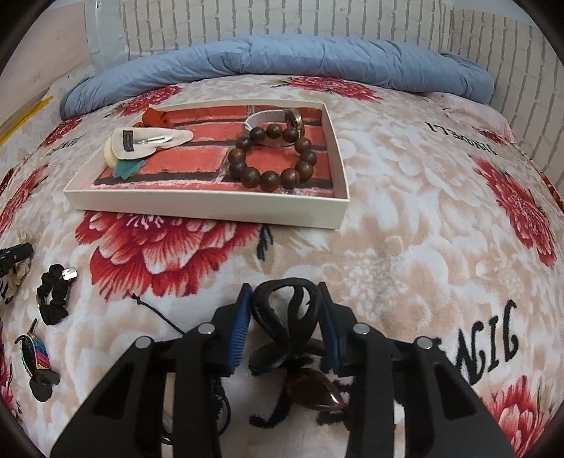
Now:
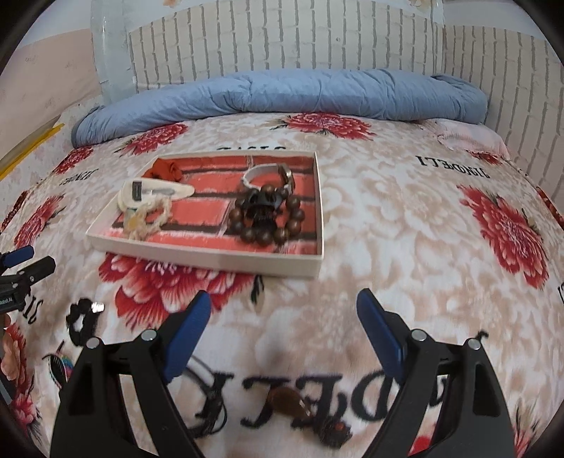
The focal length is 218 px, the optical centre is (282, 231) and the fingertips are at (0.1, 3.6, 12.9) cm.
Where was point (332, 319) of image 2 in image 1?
[359, 278]
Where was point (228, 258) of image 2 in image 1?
[228, 201]
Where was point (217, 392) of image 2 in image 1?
[215, 381]
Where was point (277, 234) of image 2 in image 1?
[285, 176]
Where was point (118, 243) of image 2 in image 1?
[96, 194]
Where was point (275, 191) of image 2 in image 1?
[282, 131]
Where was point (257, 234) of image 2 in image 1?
[261, 175]
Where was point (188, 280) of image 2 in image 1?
[177, 235]
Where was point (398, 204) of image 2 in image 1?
[416, 160]
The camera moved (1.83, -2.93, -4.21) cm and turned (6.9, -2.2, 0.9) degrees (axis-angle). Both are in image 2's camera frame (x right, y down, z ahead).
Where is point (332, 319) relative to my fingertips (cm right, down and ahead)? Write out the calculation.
Same point in image 1: (359, 278)
Lens distortion: small
With the camera's turn undone = (359, 278) rotated by (-6.9, 2.2, -0.9) degrees = (372, 306)
Parallax in x = 372 - 332 = 40 px
Pixels from centre = 372 - 282 = 90 px
Depth = (focal length · move right - pixels from centre · move ahead) / parallax = (218 · 1.83 - 90 · (-4.21)) / 40 = (398.94 - (-378.9)) / 40 = 777.84 / 40 = 19.4 cm
Right of the camera ≈ 4.8 cm
Down from the camera ≈ 8.5 cm
Offset = (right, down, depth) - fingertips = (4.8, 8.5, 19.4) - (0.1, 3.6, 12.9) = (4.7, 4.9, 6.5) cm
Between the fingers? no
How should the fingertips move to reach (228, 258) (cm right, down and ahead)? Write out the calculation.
Same point in image 1: (228, 201)
Lens distortion: small
With the camera's turn undone = (228, 201) rotated by (-6.9, 2.2, -0.9) degrees = (237, 228)
Parallax in y = 228 - 258 = -30 px
Pixels from centre = 228 - 231 = -3 px
Depth = (focal length · move down - pixels from centre · move ahead) / parallax = (218 · (-2.93) - (-3) · (-4.21)) / (-30) = (-638.74 - 12.63) / (-30) = -651.37 / (-30) = 21.7 cm
Right of the camera ≈ -5.6 cm
Down from the camera ≈ 2.8 cm
Offset = (right, down, depth) - fingertips = (-5.6, 2.8, 21.7) - (0.1, 3.6, 12.9) = (-5.7, -0.8, 8.8) cm
Between the fingers? no
